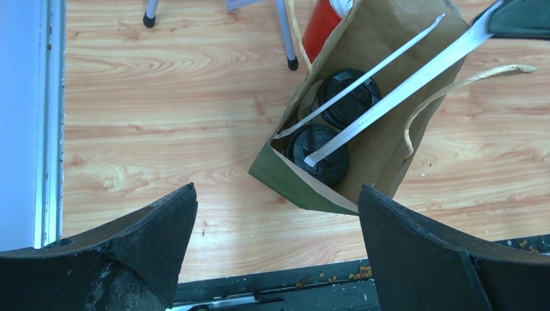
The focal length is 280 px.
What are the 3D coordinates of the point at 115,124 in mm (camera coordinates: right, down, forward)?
(-276, -56, 466)

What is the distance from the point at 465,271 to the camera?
6.5 centimetres

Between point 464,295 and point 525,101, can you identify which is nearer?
point 464,295

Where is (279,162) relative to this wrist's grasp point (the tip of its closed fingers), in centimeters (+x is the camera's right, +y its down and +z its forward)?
(0.1, -1.4, 10.4)

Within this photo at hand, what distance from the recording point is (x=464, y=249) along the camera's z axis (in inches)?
2.84

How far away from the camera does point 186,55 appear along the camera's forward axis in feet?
1.646

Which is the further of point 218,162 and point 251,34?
point 251,34

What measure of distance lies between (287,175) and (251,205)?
20.7cm

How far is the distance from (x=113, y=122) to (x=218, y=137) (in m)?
0.174

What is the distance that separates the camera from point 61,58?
470mm

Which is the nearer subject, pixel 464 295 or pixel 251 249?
pixel 464 295

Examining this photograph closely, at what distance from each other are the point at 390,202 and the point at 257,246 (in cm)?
38.2

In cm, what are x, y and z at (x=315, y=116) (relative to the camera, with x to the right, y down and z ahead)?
(5.0, -5.9, 39.9)

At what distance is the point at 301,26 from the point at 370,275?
0.483m

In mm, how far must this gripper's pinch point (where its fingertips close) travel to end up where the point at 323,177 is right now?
216

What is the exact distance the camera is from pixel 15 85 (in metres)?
0.430

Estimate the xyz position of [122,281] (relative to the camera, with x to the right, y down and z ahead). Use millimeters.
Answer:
(-44, 34, 78)

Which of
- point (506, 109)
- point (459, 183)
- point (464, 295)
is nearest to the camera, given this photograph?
point (464, 295)

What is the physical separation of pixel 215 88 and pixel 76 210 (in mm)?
299

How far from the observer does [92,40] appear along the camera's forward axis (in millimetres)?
482

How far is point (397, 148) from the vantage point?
277 mm

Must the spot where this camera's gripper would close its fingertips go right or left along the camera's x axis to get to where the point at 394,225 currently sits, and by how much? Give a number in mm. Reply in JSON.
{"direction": "right", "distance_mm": 44}

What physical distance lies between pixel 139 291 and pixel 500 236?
0.655 metres

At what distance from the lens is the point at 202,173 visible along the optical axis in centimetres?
47.4

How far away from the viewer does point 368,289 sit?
1.581 ft

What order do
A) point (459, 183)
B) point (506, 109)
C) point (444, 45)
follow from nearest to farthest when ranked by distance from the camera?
point (444, 45)
point (459, 183)
point (506, 109)

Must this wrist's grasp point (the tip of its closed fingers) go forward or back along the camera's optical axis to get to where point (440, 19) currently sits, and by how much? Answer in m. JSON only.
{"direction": "forward", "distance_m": 0.123}
